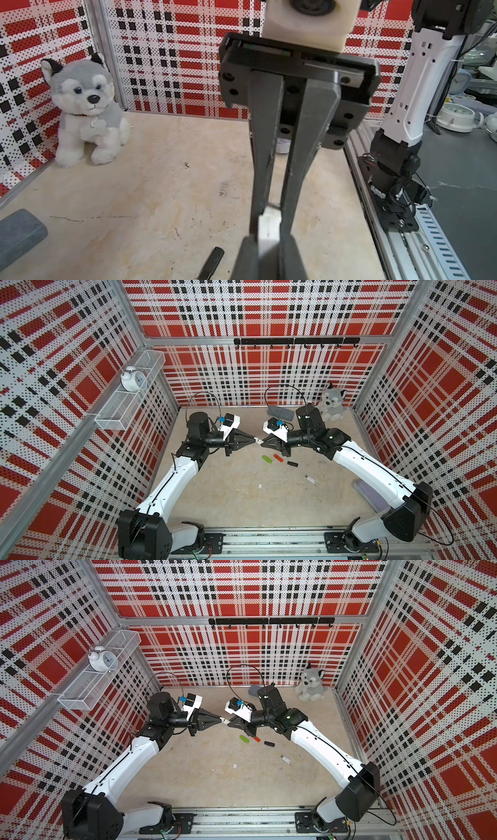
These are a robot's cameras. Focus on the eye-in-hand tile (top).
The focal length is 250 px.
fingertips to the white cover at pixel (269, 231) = 0.7 centimetres
